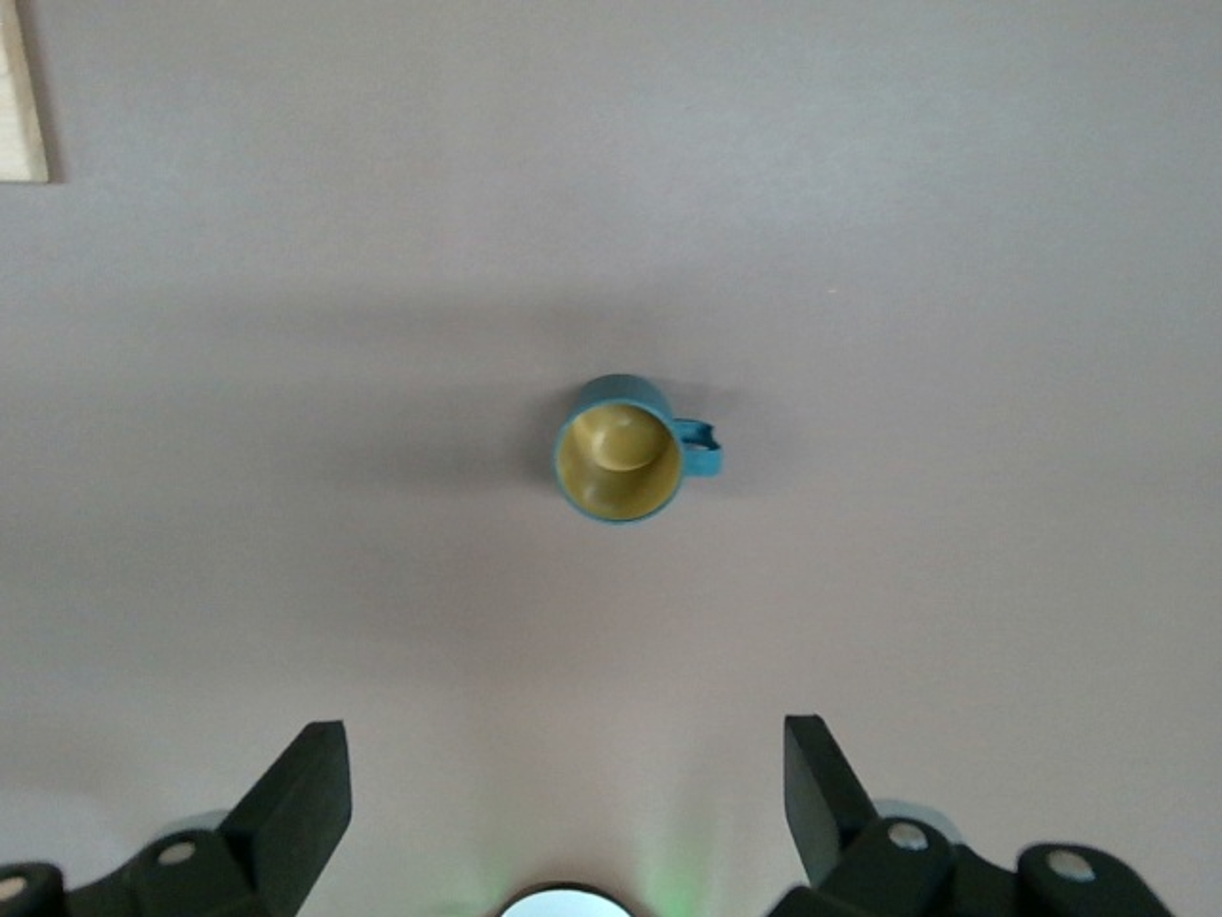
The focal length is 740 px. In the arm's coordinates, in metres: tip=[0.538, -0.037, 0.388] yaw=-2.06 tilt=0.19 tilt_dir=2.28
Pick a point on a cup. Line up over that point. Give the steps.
Cup: at (625, 453)
Spot straight below the gripper: (632, 387)
Gap right in the image ≈ -0.005 m
Gap up in the image ≈ -0.048 m
Image right, in the arm's axes = (cos(yaw), sin(yaw)) = (cos(-2.06), sin(-2.06)) = (-0.470, -0.883)
Image up, in the arm's axes = (-sin(yaw), cos(yaw)) = (0.883, -0.470)
Move = gap right * image right + gap up * image up = -0.005 * (-0.470, -0.883) + (-0.048) * (0.883, -0.470) = (-0.040, 0.027) m
Goal = tip + move = (0.538, -0.037) + (-0.040, 0.027) = (0.498, -0.010) m
Distance to move = sqrt((-0.040)^2 + 0.027^2) = 0.048 m
Already lined up (within 0.02 m)? 0.048 >= 0.02, so no
